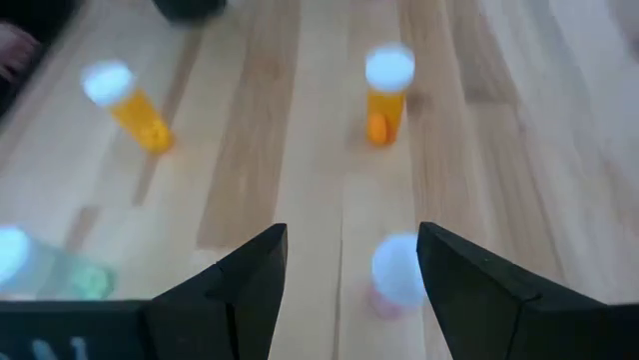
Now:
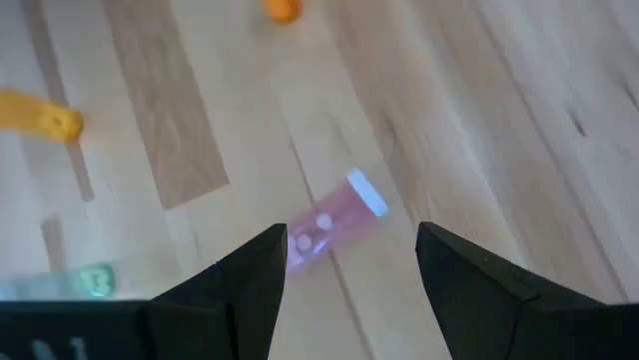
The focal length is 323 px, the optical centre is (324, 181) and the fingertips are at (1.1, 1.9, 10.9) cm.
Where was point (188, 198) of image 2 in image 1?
[223, 244]
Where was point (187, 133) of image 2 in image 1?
[252, 190]
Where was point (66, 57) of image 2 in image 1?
[191, 95]
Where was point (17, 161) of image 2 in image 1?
[99, 150]
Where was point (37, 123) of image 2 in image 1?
[140, 129]
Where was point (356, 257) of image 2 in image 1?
out of view
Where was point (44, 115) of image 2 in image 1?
[150, 127]
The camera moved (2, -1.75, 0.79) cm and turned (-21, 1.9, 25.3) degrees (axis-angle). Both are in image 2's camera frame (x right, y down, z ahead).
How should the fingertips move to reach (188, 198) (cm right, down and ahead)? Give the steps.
Match in image 1: (223, 244)
Lens distortion: small
Corrected for the turn = (223, 244) rotated by (21, -1.9, -25.3) degrees = (225, 167)
Shift in x = 225 - 188 = 37 px
Pixels from centre = 225 - 324 = -99 px
Depth = (focal length * move right - pixels from centre * move ahead) / shift = (323 * 2 - (-99) * 0.79) / 37 = (646 - (-78.21)) / 37 = 724.21 / 37 = 19.6 cm
Right of the camera = (x - centre x) * depth / focal length = (188 - 324) * 19.6 / 323 = -8.3 cm
Down from the camera = (y - centre y) * depth / focal length = (198 - 181) * 19.6 / 323 = 1.0 cm
From the fingertips = (right, down, depth) - fingertips = (-8.3, 1.0, 19.6) - (1.1, 1.9, 10.9) = (-9.4, -0.9, 8.7) cm
Is that point where the fingertips would close? no
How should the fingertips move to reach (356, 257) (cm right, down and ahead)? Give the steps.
Match in image 1: out of view, so can't triangulate
Depth ~ 17.2 cm
Right of the camera = (x - centre x) * depth / focal length = (356 - 324) * 17.2 / 323 = 1.7 cm
Down from the camera = (y - centre y) * depth / focal length = (257 - 181) * 17.2 / 323 = 4.0 cm
From the fingertips = (right, down, depth) - fingertips = (1.7, 4.0, 17.2) - (1.1, 1.9, 10.9) = (0.6, 2.1, 6.3) cm
Is that point where the fingertips would close? no
